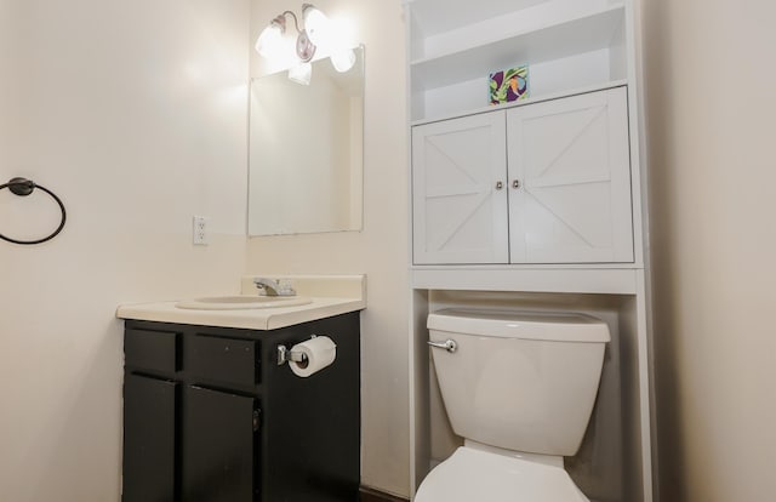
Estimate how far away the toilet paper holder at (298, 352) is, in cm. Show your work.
Opposite edges: (277, 353), (320, 353)
True span ≈ 11.9 cm
Span in the image = 320 − 277 = 43 px
Focal length ≈ 350 px
Depth = focal length × true span ÷ span in the image = 350 × 11.9 ÷ 43 = 96.9 cm
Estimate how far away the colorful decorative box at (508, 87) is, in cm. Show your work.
Opposite edges: (488, 85), (528, 85)
True span ≈ 13.3 cm
Span in the image = 528 − 488 = 40 px
Depth = focal length × true span ÷ span in the image = 350 × 13.3 ÷ 40 = 116.4 cm
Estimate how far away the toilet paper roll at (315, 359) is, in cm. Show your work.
Opposite edges: (289, 367), (335, 343)
True span ≈ 14.2 cm
Span in the image = √((335 − 289)² + (367 − 343)²) = 52 px
Depth = focal length × true span ÷ span in the image = 350 × 14.2 ÷ 52 = 95.6 cm
